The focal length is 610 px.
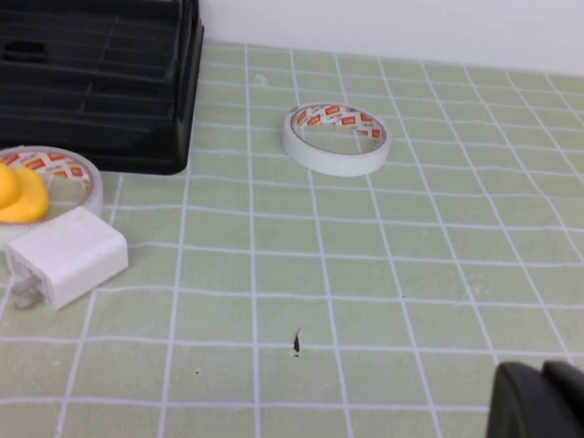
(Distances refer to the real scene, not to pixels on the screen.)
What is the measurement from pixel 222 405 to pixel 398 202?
0.756 ft

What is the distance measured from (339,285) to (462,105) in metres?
0.311

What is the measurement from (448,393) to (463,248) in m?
0.134

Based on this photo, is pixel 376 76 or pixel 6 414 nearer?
pixel 6 414

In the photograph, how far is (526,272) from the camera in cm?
43.7

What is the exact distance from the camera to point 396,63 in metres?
0.689

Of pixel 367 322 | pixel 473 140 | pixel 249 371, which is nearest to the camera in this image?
pixel 249 371

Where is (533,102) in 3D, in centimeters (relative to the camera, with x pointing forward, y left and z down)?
(65.7, -25.3, -12.2)

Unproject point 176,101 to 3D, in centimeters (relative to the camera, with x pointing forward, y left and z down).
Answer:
(47.8, 8.9, -9.0)

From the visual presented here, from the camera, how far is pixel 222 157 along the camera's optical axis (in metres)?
0.500

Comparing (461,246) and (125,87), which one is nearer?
(461,246)

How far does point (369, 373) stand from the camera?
34.9 centimetres

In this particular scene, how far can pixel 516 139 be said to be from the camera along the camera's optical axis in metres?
0.588

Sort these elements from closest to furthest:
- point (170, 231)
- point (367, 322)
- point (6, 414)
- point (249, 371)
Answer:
point (6, 414) < point (249, 371) < point (367, 322) < point (170, 231)

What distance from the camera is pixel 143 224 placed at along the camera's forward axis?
0.422m

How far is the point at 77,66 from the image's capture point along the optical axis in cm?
56.0

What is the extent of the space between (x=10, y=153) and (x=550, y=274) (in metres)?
0.389

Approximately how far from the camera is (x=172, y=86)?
476mm

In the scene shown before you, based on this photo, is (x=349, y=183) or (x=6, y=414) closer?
(x=6, y=414)

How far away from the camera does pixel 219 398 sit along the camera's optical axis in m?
0.323

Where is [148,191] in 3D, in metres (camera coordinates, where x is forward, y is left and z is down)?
(0.451, 0.104, -0.020)

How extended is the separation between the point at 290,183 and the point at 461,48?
1.094 feet

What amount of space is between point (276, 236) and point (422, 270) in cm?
10.3
